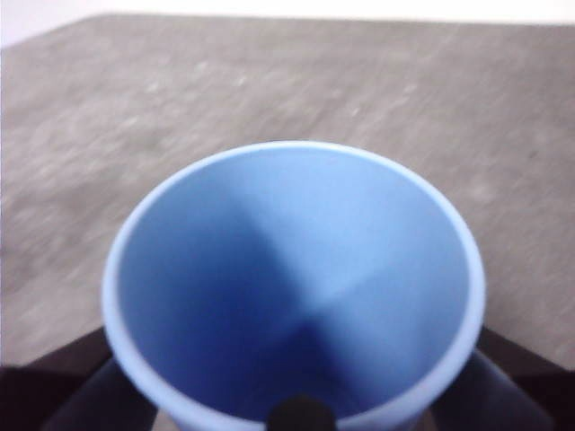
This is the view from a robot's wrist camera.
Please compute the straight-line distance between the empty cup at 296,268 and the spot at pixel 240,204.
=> roughly 1.2 inches
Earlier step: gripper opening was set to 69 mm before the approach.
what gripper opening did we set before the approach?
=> 69 mm
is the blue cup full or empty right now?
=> The blue cup is empty.
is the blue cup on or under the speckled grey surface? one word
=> On
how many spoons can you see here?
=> None in view
